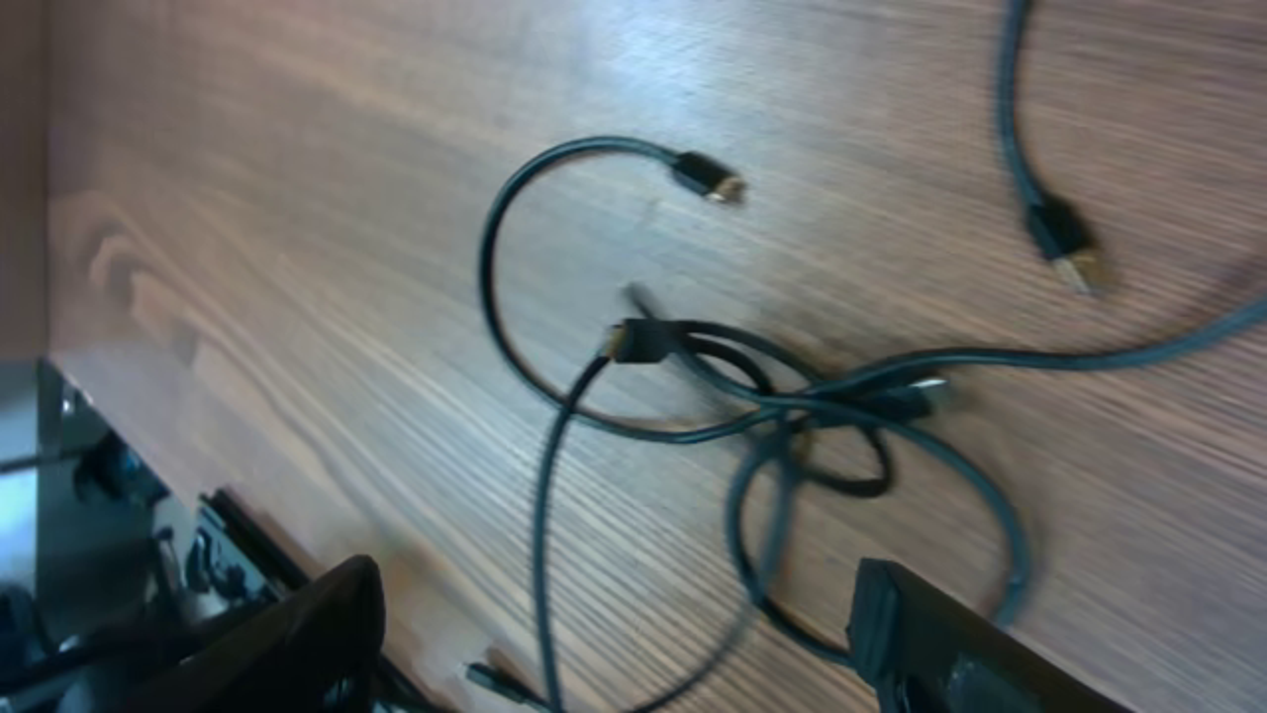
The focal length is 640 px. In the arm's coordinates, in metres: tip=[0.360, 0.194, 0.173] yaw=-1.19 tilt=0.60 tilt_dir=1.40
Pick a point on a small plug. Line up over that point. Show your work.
Small plug: pixel (701, 175)
Spot straight below the gripper: (865, 394)
Error right in the image: about -0.071 m
Error up in the image: about 0.088 m
Image right, in the arm's axes = (cos(yaw), sin(yaw)) = (cos(-1.19), sin(-1.19)) = (0.372, -0.928)
Image up, in the arm's axes = (-sin(yaw), cos(yaw)) = (0.928, 0.372)
Move = error right * image right + error up * image up = -0.071 * (0.372, -0.928) + 0.088 * (0.928, 0.372) = (0.055, 0.099) m
New position = tip + move = (0.360, 0.194) + (0.055, 0.099) = (0.415, 0.293) m
Distance to move = sqrt(0.055^2 + 0.099^2) = 0.113 m
Lined up to begin with (within 0.02 m)? 0.113 >= 0.02, so no
